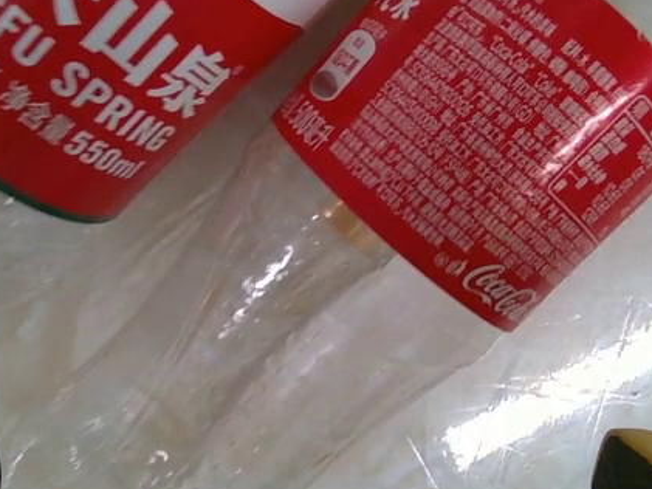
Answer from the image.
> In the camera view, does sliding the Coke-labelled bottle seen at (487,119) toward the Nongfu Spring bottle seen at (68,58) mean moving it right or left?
Left
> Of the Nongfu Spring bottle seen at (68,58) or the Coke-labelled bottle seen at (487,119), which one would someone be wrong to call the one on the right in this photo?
The Nongfu Spring bottle
